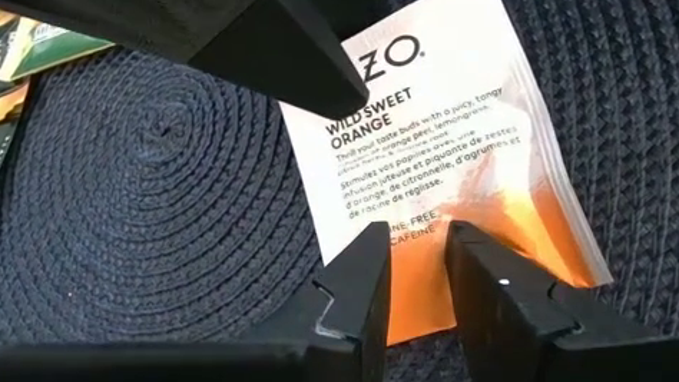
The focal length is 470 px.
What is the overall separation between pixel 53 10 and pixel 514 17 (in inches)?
4.01

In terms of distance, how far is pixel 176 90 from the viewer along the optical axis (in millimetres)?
158

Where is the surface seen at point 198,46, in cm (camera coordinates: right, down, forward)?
(-2.7, -2.8, 9.3)

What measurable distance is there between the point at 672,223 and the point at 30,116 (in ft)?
0.698

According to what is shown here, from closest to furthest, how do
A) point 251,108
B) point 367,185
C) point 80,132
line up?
point 367,185 → point 251,108 → point 80,132

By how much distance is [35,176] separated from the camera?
0.177m

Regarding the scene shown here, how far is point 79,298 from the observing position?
15.4 cm

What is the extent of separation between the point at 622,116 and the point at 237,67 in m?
0.086

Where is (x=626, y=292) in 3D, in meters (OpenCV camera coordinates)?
(0.060, 0.021, 0.092)

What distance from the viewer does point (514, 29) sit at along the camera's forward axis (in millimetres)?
115

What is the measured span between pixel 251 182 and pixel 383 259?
0.064 m

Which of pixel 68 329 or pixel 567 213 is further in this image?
pixel 68 329

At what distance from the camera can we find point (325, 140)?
0.417 ft

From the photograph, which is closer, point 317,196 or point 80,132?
point 317,196

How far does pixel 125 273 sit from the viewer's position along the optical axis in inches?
5.83

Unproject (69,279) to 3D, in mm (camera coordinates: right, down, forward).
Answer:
(-85, 28, 157)

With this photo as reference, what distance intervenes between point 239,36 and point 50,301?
118mm

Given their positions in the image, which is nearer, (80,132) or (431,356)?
(431,356)

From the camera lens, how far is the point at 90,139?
0.555 ft

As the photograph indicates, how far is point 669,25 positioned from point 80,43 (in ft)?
0.618

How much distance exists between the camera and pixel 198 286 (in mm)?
136

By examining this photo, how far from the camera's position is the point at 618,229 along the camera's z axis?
3.75 inches

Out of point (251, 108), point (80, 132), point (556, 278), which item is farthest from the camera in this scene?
point (80, 132)
